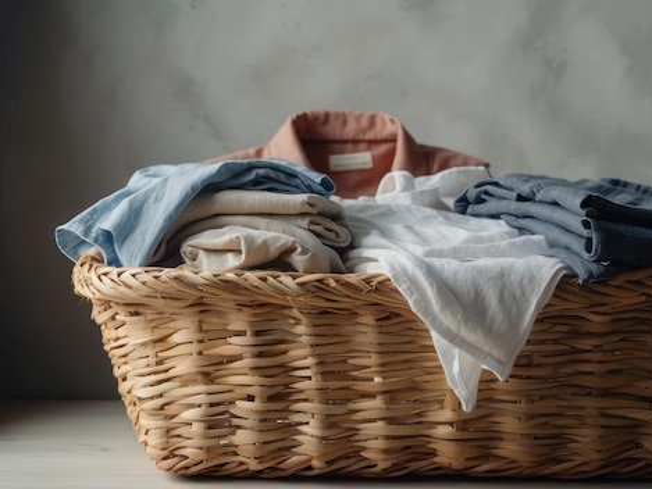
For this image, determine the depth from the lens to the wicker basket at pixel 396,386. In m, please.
1.469 m
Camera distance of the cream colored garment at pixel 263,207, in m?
1.497 m
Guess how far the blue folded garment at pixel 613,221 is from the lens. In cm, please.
145.1 cm
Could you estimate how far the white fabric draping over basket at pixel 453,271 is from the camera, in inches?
56.1 in
